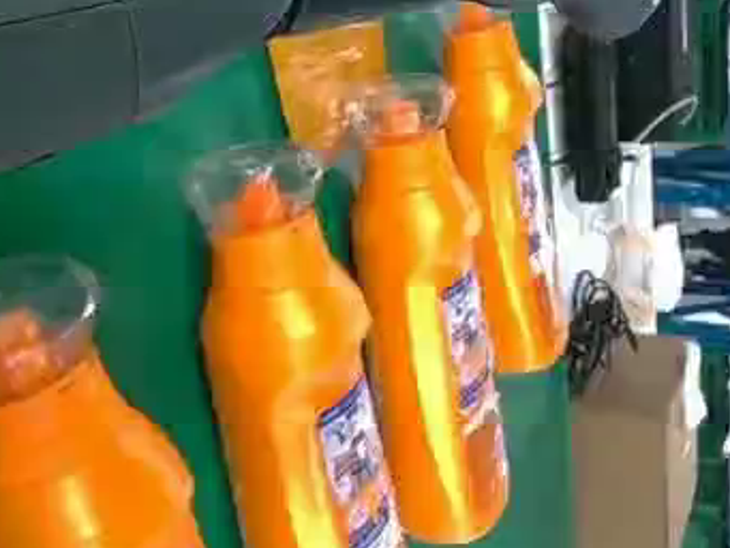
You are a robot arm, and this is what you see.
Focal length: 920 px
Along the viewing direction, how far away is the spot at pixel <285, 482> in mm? It's 427 millimetres away.
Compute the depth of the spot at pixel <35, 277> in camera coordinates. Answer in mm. Estimated at 303 millimetres.
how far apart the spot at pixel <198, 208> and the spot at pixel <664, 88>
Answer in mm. Looks like 720 millimetres.
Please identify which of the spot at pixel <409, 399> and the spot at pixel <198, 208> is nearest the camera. It's the spot at pixel <198, 208>.
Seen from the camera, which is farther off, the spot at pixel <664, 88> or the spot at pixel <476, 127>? The spot at pixel <664, 88> lies farther out.
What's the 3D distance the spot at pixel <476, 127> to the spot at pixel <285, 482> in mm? Approximately 301 millimetres.
